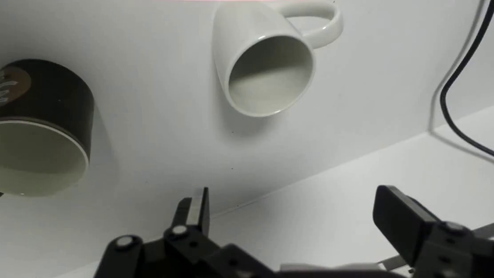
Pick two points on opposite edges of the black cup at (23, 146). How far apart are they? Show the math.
True span ≈ 12.1 cm
Edge pixels: (20, 195), (31, 59)
Span in pixels = √((31 - 20)² + (195 - 59)²) = 136 px
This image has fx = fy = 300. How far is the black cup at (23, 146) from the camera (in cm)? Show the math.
Distance from the camera = focal length × true span / span in pixels = 300 × 12.1 / 136 = 26.7 cm
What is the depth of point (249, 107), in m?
0.25
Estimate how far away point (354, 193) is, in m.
0.49
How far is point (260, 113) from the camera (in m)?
0.25
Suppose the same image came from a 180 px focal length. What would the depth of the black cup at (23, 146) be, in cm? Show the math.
Distance from the camera = focal length × true span / span in pixels = 180 × 12.1 / 136 = 16.0 cm
